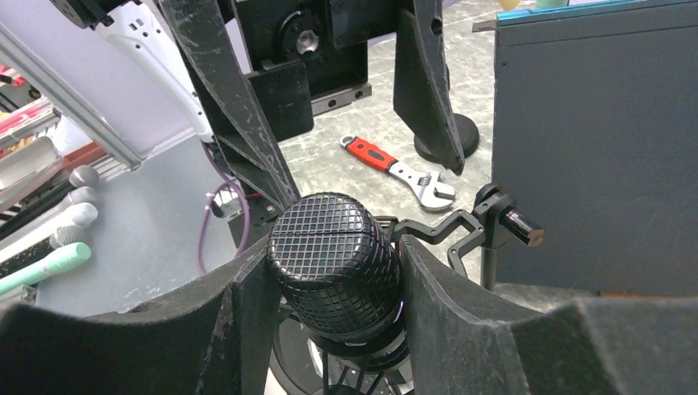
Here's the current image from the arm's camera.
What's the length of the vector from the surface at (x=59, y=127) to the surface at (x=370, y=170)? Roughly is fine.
98 centimeters
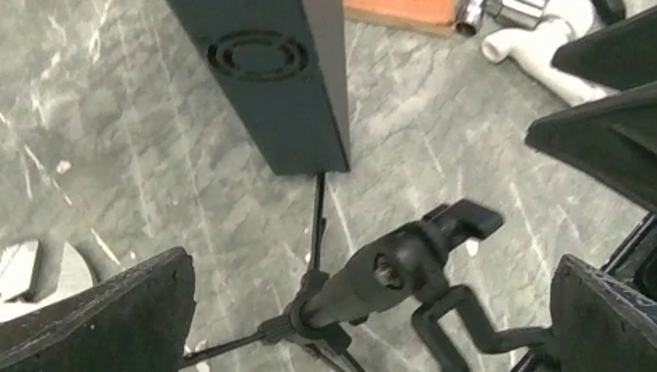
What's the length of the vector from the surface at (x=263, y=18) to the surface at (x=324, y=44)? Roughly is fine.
5 centimeters
